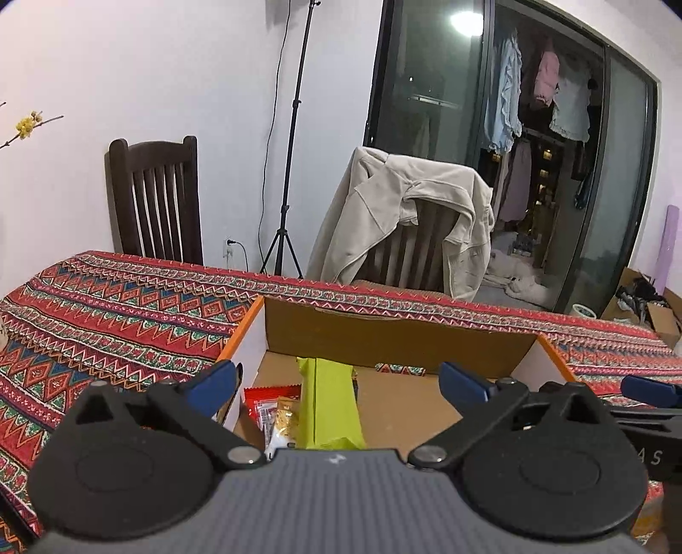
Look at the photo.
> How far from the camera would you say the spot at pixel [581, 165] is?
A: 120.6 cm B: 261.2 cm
B
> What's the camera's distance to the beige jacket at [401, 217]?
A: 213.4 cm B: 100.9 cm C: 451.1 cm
B
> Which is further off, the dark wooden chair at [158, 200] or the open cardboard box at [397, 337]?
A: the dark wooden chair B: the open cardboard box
A
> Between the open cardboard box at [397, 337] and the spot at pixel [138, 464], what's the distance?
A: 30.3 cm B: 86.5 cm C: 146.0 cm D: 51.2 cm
A
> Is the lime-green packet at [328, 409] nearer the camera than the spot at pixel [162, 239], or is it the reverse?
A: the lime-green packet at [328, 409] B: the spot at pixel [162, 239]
A
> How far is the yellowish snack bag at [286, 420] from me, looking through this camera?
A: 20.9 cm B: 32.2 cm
A
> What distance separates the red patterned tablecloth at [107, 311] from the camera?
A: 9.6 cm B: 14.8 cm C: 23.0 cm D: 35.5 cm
D
